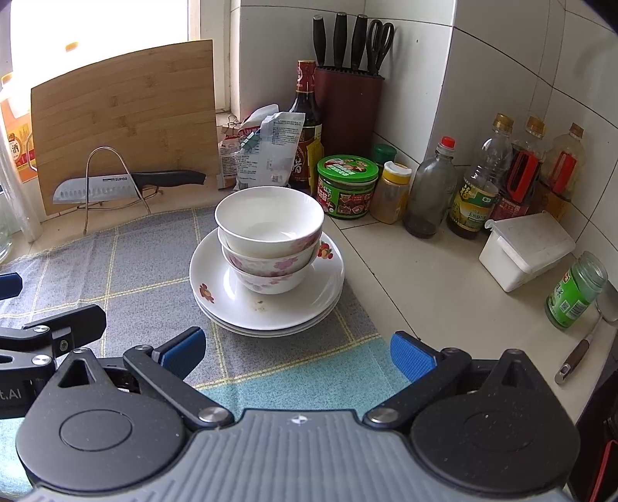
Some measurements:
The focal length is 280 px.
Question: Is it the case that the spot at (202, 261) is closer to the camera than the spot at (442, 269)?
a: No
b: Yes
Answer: b: Yes

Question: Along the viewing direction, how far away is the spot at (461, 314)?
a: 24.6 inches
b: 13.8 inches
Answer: b: 13.8 inches

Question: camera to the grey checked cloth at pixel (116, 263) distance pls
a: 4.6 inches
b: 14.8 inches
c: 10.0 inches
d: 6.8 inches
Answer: b: 14.8 inches

